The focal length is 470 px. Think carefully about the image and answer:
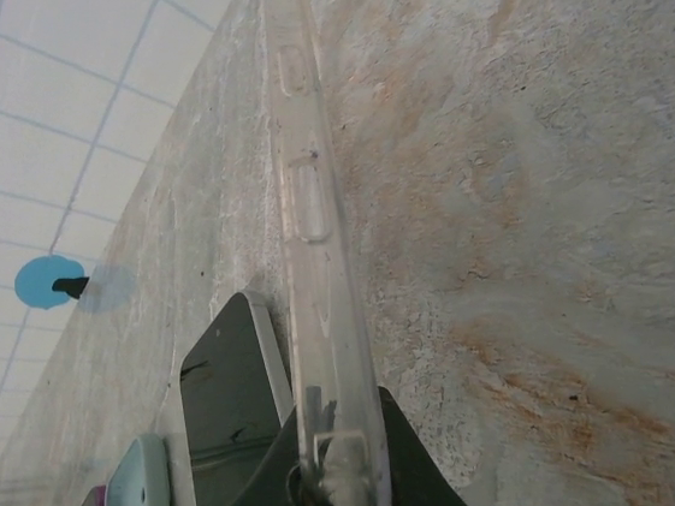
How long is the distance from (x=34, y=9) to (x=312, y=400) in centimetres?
33.7

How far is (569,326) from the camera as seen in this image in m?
0.10

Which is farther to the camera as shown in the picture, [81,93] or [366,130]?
[81,93]

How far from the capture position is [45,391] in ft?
1.74

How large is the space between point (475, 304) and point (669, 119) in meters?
0.06

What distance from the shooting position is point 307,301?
7.9cm

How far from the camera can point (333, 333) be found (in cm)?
7.6

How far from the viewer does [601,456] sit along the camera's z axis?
0.09 m

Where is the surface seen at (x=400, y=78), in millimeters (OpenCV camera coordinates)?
(21, -58, 155)

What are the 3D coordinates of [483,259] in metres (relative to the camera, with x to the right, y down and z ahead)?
(0.036, 0.001, 0.118)

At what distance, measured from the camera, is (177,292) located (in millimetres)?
273

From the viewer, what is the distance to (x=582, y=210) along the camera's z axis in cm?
10.1

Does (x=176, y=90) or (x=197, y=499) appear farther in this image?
(x=176, y=90)

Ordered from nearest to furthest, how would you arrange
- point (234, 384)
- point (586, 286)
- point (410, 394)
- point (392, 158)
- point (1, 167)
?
point (586, 286), point (410, 394), point (392, 158), point (234, 384), point (1, 167)

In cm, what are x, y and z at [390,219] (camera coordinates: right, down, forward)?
(1.6, -1.1, 14.6)

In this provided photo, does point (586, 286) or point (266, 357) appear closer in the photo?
point (586, 286)

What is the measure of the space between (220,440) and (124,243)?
253mm

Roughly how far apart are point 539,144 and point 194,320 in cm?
19.4

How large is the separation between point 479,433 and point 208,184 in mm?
205

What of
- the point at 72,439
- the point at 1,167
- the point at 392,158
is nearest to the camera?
the point at 392,158

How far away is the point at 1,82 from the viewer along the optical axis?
1.041ft

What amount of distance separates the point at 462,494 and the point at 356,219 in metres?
0.09

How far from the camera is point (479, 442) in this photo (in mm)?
110
